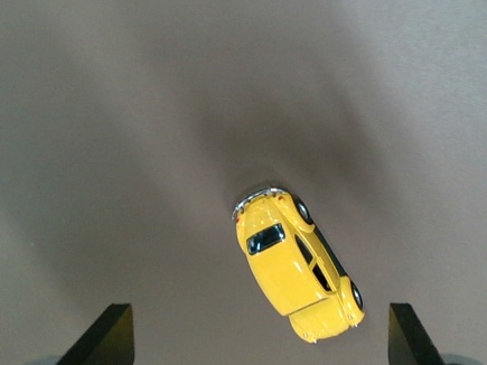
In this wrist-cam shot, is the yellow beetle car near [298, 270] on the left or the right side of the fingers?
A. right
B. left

A.

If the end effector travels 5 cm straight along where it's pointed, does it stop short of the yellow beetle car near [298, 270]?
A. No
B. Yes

B.

